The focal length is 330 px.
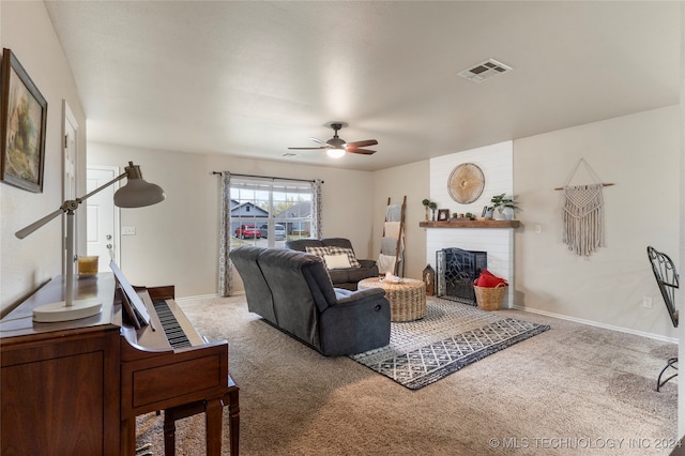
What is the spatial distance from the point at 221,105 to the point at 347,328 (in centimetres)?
253

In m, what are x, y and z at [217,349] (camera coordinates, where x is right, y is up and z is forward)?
(-0.48, -0.47, 1.27)

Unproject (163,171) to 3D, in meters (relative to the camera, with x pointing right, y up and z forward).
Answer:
(-2.82, 0.89, 5.21)

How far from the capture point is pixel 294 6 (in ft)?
6.03

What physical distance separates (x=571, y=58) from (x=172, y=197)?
5.29m

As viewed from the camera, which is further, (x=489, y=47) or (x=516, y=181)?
(x=516, y=181)

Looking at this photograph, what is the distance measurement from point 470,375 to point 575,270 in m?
2.52

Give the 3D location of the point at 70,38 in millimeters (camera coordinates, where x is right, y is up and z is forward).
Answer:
(-1764, 1230, 2141)

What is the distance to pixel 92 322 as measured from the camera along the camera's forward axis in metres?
1.04

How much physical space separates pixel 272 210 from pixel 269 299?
282 cm

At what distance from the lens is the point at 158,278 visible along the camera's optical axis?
5180mm

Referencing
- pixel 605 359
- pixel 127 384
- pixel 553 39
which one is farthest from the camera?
pixel 605 359

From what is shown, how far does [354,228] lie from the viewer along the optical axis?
7.25 metres

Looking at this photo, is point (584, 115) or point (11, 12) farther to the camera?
point (584, 115)

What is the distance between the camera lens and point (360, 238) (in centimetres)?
734

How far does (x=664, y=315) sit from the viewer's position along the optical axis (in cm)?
346

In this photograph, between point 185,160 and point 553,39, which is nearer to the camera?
point 553,39

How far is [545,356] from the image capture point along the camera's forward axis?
3014 millimetres

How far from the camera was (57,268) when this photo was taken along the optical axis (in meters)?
2.06

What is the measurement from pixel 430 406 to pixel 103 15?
3145mm

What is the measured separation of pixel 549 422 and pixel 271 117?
11.9ft

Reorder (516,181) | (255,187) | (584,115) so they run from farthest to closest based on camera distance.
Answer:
(255,187) > (516,181) > (584,115)

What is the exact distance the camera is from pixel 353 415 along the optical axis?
6.90ft
